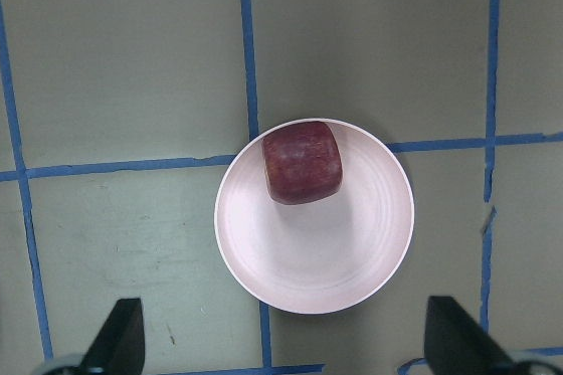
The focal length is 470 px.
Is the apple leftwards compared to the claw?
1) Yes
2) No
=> 2) No
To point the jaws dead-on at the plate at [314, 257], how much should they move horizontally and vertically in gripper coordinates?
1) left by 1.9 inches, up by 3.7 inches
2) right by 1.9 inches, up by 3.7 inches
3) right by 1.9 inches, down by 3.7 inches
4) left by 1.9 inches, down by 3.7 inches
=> 3) right by 1.9 inches, down by 3.7 inches
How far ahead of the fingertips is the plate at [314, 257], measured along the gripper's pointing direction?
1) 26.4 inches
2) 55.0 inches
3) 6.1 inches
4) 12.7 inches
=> 4) 12.7 inches
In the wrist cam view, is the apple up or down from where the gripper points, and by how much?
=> Up by 0.7 inches.
